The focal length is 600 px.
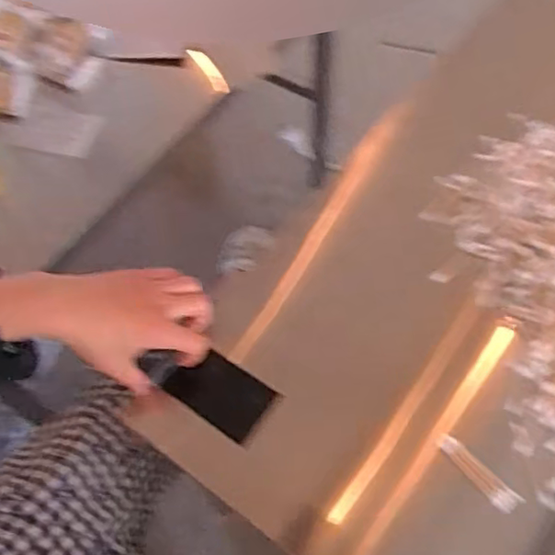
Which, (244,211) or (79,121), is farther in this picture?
(244,211)

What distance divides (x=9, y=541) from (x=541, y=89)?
0.947 m

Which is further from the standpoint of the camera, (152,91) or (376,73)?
(376,73)

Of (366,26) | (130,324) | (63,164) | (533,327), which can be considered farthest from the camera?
(366,26)

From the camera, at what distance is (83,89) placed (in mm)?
794

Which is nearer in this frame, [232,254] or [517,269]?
[517,269]

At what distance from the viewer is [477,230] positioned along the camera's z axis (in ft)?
2.014

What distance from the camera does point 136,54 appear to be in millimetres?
819

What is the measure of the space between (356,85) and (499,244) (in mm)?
594

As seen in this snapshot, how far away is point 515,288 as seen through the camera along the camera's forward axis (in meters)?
0.583

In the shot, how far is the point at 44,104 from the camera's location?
0.780 m

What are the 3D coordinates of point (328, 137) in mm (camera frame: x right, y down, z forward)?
(100, -270, 1195)

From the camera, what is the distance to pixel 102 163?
74.5 centimetres

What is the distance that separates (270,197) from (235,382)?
2.552ft

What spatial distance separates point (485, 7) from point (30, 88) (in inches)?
26.22

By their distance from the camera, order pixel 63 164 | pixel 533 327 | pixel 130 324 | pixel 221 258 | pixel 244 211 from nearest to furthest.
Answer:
pixel 130 324 → pixel 533 327 → pixel 63 164 → pixel 221 258 → pixel 244 211

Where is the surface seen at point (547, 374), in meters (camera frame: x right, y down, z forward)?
(0.241, 0.087, 0.529)

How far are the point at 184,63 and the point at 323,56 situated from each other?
13.92 inches

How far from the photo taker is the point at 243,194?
1298 mm

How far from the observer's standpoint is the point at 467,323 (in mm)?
592

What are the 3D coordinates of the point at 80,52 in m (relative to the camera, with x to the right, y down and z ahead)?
(-0.258, -0.292, 0.810)

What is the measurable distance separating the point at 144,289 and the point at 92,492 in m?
0.199

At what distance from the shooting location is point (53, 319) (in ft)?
1.504
